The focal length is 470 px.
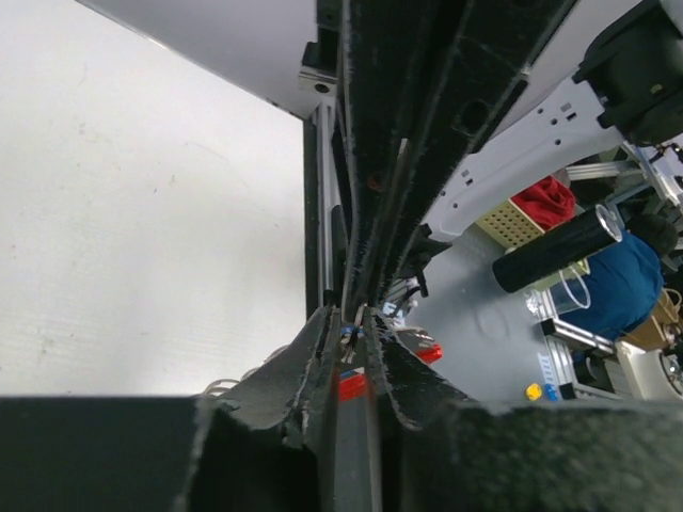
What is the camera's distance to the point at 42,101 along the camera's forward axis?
452mm

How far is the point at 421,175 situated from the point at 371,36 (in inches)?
1.63

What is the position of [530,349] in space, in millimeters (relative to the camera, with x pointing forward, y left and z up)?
(810, -337, -166)

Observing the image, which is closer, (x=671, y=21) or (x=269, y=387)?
(x=269, y=387)

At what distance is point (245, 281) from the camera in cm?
50.0

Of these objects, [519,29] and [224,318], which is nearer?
[519,29]

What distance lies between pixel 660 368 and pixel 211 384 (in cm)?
95.3

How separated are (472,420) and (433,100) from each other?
0.367 ft

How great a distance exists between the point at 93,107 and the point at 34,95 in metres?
0.051

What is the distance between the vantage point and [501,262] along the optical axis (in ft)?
2.775

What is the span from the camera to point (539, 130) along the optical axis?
0.426 m

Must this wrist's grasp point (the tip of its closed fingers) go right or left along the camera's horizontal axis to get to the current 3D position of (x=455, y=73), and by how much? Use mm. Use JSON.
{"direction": "right", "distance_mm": 27}

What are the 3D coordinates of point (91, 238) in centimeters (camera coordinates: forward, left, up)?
(41.8, 22.3, 1.6)

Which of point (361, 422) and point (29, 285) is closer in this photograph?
point (29, 285)

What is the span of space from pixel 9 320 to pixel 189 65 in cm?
39.2

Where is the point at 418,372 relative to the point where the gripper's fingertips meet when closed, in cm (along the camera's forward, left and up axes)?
(-5.9, -1.2, -0.3)

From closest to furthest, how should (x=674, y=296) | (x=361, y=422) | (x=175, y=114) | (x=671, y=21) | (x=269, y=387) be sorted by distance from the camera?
(x=269, y=387) < (x=671, y=21) < (x=361, y=422) < (x=175, y=114) < (x=674, y=296)

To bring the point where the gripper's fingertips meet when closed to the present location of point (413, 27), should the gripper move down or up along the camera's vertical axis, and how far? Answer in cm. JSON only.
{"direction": "up", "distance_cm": 7.9}

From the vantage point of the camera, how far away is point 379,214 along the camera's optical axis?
148mm

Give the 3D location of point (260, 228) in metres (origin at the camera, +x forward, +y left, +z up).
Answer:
(0.550, 0.094, 0.032)

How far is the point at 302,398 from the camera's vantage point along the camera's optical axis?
0.255 ft

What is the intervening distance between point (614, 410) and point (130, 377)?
0.409 m

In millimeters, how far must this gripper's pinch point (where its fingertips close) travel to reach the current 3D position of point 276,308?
368

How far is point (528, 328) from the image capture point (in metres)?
0.839

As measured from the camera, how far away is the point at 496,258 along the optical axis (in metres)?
0.888

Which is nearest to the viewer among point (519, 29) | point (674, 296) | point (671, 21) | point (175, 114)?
point (519, 29)

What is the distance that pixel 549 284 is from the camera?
881 mm
